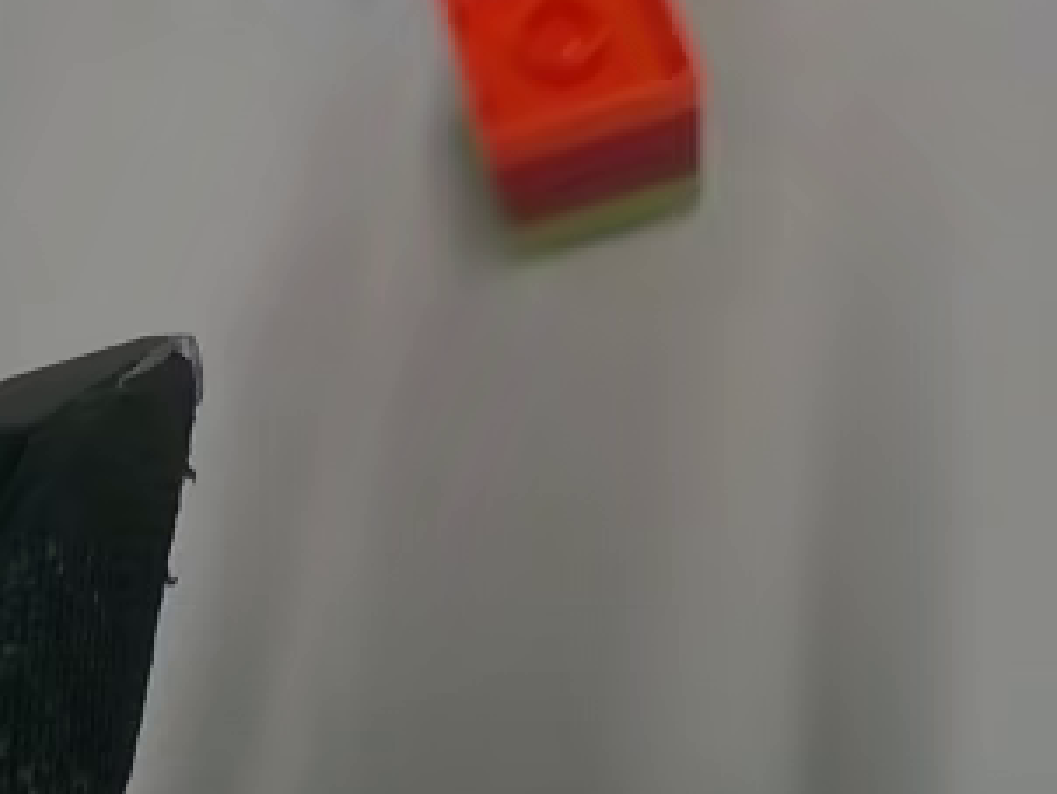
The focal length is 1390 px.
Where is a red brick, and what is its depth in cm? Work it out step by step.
Location: (568, 57)
Edge pixels: (463, 104), (686, 44)
Apparent span = sqrt((686 - 463)**2 + (104 - 44)**2) = 231 px
True span ~ 3.1 cm
Distance from the camera = focal length * true span / apparent span = 1390 * 3.1 / 231 = 18.7 cm
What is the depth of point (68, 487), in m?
0.08
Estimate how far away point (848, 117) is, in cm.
21.9
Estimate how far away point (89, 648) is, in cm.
8.1
